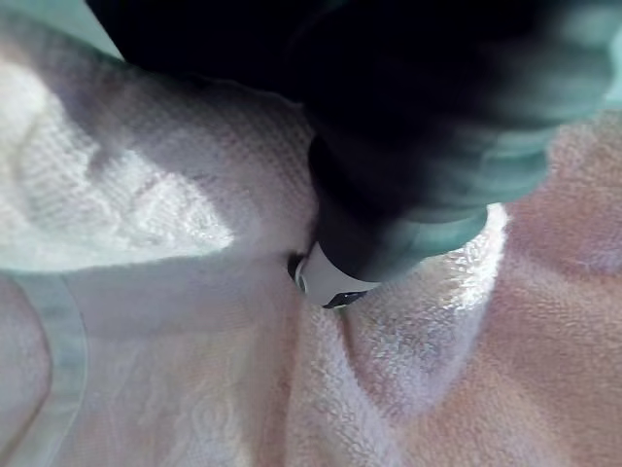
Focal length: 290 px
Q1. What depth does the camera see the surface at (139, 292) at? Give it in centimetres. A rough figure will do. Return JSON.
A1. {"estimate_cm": 17}

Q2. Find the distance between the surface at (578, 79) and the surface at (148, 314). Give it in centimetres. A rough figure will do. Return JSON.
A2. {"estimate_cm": 19}

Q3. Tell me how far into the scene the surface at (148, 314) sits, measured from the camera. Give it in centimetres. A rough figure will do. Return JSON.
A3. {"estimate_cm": 16}

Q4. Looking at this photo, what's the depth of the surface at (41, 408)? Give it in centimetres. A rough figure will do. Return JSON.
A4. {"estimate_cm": 17}

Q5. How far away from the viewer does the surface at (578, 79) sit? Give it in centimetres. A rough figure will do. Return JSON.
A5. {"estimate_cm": 5}

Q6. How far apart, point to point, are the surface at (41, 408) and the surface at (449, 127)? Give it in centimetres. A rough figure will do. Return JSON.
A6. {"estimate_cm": 26}

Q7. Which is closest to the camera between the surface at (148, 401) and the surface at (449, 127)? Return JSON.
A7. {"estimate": "surface at (449, 127)"}

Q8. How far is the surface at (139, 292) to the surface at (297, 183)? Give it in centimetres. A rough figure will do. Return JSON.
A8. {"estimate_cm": 12}

